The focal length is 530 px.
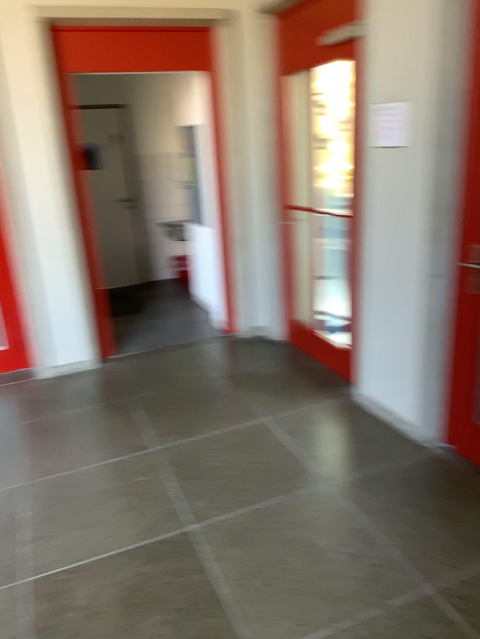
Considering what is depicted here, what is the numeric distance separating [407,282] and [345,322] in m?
0.63

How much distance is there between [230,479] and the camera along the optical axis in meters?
2.57

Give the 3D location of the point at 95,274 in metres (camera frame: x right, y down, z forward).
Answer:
(-1.12, -0.30, 4.12)

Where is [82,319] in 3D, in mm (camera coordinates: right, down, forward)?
(-1206, 54, 4086)

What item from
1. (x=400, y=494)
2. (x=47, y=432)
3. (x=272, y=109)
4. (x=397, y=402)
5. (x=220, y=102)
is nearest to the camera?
(x=400, y=494)

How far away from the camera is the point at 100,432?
3.08m

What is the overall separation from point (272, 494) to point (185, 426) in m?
0.81

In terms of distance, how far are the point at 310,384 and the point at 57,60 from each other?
276cm

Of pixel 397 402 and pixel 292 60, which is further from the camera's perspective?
pixel 292 60

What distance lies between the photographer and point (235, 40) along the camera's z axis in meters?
3.79

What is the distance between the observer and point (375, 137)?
8.44 feet

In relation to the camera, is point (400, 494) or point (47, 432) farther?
point (47, 432)

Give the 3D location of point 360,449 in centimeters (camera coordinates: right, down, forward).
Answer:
(63, 71, 275)

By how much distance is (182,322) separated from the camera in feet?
16.0

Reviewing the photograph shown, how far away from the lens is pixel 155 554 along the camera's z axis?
2.13 metres

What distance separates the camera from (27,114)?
3.51 meters

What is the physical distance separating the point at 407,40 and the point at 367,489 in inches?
79.2

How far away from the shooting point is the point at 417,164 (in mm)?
2402

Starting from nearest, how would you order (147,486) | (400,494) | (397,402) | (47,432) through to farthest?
(400,494) < (147,486) < (397,402) < (47,432)

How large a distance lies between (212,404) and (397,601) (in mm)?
1701

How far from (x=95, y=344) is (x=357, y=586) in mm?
2797

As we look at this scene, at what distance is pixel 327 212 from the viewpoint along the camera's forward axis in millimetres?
3156

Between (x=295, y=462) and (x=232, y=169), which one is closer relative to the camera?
(x=295, y=462)
